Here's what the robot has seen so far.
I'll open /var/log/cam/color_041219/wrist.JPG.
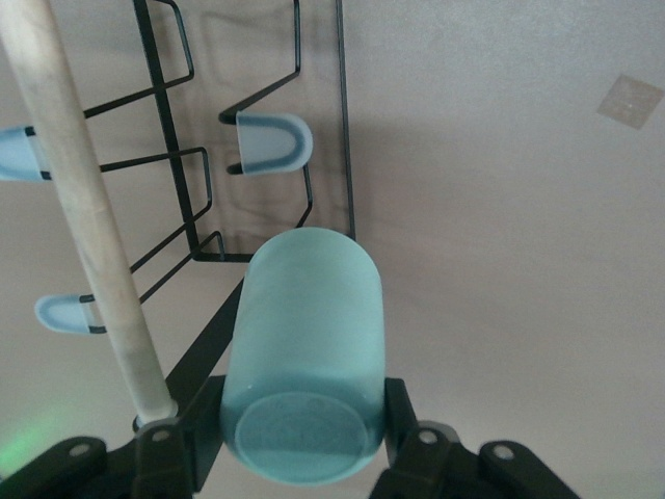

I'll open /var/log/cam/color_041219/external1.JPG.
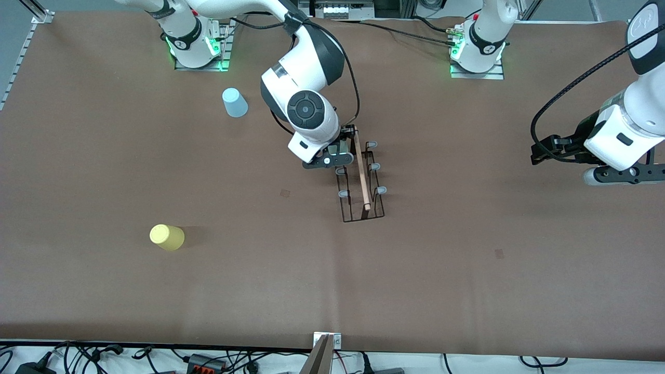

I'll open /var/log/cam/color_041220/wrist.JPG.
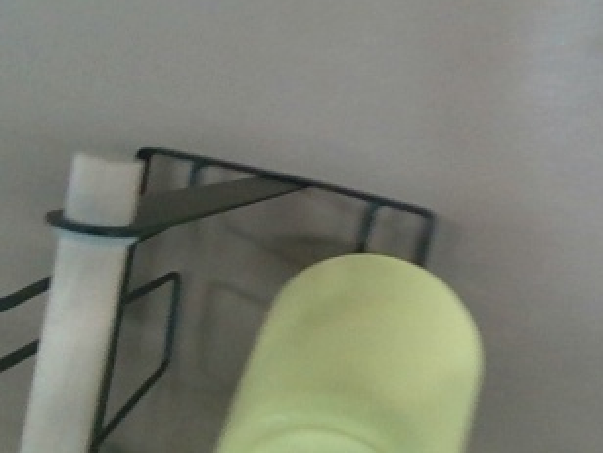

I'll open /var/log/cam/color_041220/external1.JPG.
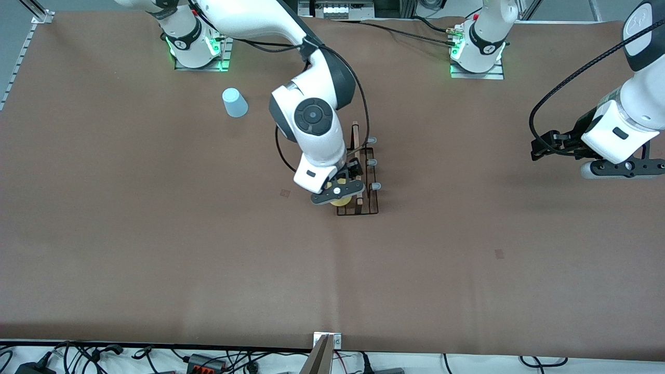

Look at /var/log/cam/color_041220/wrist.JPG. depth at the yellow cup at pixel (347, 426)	18 centimeters.
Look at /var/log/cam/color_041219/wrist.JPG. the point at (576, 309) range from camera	30 centimeters.
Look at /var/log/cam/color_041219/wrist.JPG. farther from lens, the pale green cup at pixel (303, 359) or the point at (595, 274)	The point at (595, 274).
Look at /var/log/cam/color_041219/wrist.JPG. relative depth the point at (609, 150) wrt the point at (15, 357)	-17 centimeters.
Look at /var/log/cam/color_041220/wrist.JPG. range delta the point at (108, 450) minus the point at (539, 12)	7 centimeters.
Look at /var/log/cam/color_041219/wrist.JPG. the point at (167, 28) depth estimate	26 centimeters.
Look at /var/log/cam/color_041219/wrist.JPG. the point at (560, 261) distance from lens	29 centimeters.
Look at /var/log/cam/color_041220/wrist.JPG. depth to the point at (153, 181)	34 centimeters.
